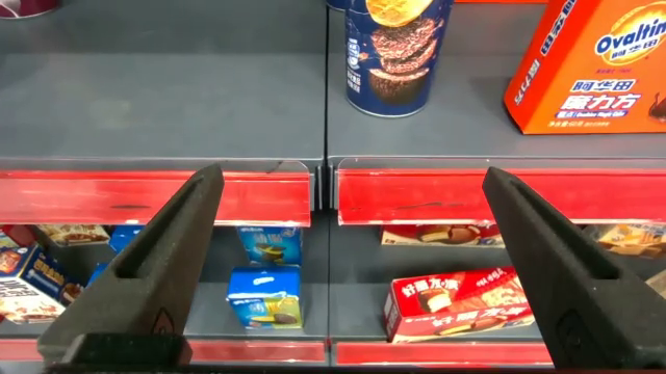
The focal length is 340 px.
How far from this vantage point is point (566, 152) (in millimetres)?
224

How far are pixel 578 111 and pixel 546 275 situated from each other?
176 mm

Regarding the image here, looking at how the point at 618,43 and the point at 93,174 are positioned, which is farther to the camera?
the point at 93,174

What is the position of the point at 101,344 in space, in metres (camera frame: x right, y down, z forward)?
(-0.041, 0.028, 0.060)

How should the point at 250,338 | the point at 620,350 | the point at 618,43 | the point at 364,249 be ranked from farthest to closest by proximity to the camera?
the point at 364,249 > the point at 250,338 > the point at 618,43 > the point at 620,350

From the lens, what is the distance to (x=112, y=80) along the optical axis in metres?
0.287

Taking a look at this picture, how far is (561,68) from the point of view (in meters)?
0.192

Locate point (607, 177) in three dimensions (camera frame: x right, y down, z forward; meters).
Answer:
(0.176, -0.006, 0.215)

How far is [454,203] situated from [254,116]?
15.7cm

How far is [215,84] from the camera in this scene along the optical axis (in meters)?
0.283

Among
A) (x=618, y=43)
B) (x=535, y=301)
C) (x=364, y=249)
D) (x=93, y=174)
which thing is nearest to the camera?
(x=535, y=301)

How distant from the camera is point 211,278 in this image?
0.553 meters

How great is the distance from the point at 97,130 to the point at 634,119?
0.373m

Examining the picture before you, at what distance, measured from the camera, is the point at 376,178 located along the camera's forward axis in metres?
0.221

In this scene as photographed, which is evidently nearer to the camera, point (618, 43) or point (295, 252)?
point (618, 43)

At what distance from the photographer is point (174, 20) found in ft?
1.142

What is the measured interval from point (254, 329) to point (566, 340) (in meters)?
0.490

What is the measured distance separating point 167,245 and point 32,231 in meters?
0.700

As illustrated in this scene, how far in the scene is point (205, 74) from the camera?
0.958 ft

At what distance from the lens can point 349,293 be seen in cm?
56.0

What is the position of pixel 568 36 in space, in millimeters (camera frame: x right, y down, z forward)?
(129, -82, 184)

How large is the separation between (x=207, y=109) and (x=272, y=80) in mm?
60

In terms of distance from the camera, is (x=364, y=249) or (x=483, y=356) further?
(x=364, y=249)
